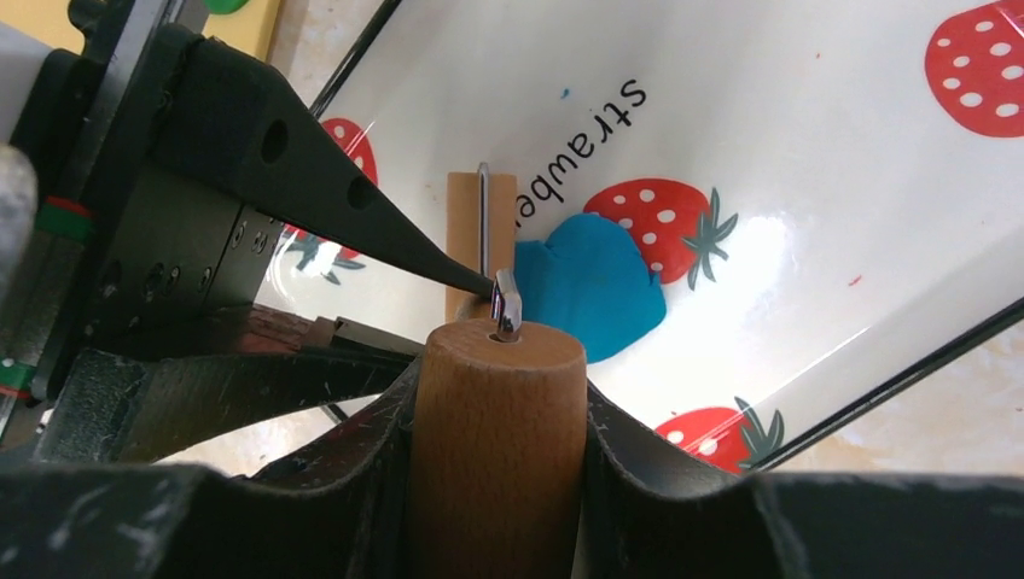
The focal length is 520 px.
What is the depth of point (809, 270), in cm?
22.0
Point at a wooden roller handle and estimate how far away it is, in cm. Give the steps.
Location: (499, 422)
Edges: (411, 445), (582, 457)
Size in the image = sqrt((582 - 411)^2 + (457 - 445)^2) = 171 px
Actual size: about 2.7 cm
Distance = focal length * actual size / size in the image = 520 * 2.7 / 171 = 8.2 cm
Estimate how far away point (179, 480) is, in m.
0.03
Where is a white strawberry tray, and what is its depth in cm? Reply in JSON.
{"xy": [830, 111], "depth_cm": 20.3}
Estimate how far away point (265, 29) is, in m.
0.26
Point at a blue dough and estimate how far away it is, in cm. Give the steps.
Location: (592, 294)
Edges: (550, 235), (623, 347)
Size in the image = sqrt((623 - 550)^2 + (347 - 235)^2) = 134 px
Actual size: about 6.4 cm
Distance = focal length * actual size / size in the image = 520 * 6.4 / 134 = 24.8 cm
